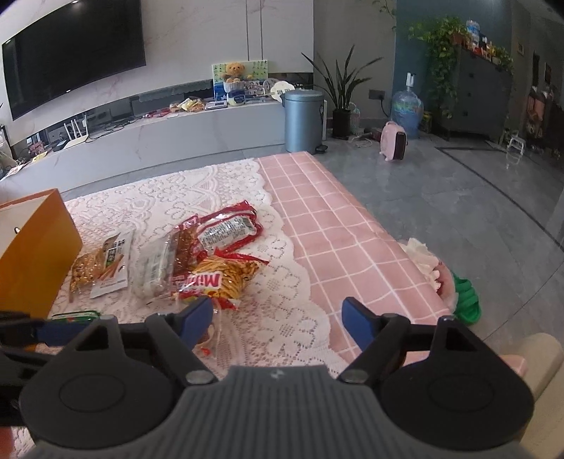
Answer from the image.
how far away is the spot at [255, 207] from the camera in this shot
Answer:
Approximately 434 millimeters
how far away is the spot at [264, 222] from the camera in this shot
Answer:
Approximately 401 millimeters
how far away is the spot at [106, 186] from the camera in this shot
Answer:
Approximately 1425 millimeters
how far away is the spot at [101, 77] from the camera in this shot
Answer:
Approximately 1193 millimeters
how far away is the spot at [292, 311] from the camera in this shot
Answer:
Approximately 280 millimeters
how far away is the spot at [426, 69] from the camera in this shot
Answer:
Approximately 1795 millimeters
